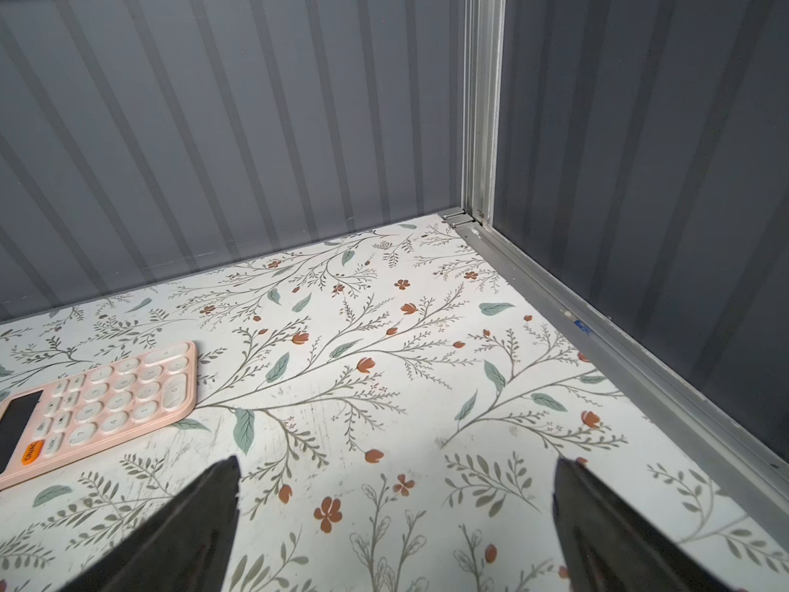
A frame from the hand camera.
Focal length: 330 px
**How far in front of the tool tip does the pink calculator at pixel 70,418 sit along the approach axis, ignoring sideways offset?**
Roughly 11.8 cm

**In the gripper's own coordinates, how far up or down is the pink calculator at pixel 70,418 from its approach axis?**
Down: 10.3 cm

